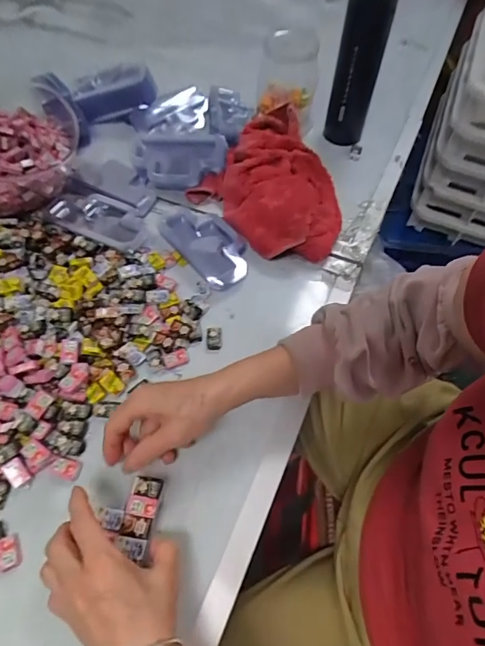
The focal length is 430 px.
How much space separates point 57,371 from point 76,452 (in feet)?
0.29

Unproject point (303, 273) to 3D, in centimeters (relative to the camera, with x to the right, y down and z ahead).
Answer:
(8.1, -6.6, 56.7)

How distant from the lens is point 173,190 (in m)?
0.63

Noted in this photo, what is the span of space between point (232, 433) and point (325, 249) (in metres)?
0.27

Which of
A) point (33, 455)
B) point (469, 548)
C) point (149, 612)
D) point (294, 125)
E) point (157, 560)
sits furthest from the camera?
point (294, 125)

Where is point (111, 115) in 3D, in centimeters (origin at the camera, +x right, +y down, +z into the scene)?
(-21.2, -33.5, 69.4)

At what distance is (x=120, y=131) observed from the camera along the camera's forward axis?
2.268ft

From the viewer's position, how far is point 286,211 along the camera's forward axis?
551mm

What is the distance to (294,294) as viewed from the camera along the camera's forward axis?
55.6cm

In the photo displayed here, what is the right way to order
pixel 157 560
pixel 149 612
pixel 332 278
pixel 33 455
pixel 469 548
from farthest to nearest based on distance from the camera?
1. pixel 332 278
2. pixel 33 455
3. pixel 157 560
4. pixel 149 612
5. pixel 469 548

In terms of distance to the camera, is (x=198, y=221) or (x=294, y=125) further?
(x=294, y=125)

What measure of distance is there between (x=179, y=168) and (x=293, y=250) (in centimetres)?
21.0

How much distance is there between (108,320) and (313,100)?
19.87 inches

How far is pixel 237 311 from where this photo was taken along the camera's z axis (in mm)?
534

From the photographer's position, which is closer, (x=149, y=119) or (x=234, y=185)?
(x=234, y=185)

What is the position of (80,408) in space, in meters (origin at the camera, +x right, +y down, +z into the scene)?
(-0.169, 0.089, 0.451)

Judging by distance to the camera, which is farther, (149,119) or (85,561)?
(149,119)

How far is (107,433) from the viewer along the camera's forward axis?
1.299ft

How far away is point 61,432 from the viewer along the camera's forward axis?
0.43 metres

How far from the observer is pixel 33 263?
54.4 cm

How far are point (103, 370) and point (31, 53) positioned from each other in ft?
2.95

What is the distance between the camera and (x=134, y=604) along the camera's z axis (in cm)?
29.9

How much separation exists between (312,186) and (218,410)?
1.179ft
